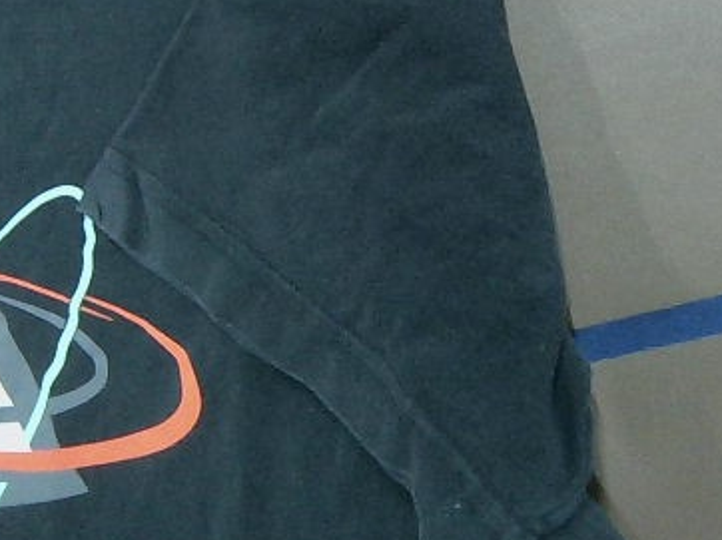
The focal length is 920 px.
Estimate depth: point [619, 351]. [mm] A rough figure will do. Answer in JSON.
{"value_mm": 251}

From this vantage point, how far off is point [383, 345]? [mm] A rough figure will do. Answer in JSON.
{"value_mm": 257}

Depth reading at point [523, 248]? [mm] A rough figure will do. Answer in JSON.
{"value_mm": 244}

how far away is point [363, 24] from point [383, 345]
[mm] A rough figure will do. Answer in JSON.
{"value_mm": 96}

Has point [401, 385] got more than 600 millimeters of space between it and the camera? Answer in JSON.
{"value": false}

